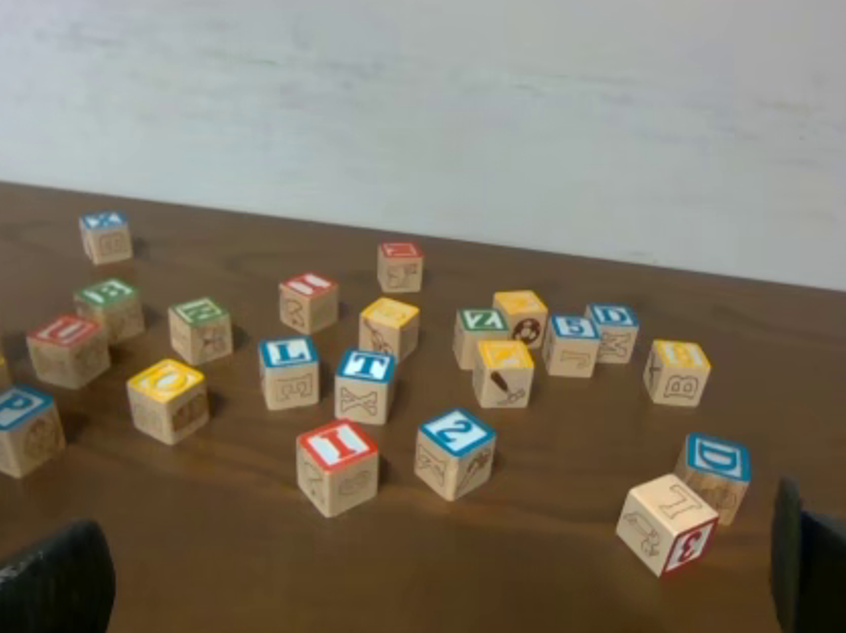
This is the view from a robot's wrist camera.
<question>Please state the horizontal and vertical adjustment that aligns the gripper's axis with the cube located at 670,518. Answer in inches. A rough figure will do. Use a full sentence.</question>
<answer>Aligning the claw with the cube located at 670,518 in the end effector's frame takes 4 in to the right and 5 in down.</answer>
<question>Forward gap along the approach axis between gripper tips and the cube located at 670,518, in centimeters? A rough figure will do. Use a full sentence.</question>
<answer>Depth-wise, along the approach, the cube located at 670,518 lies in front of the fingers by 17 cm.</answer>
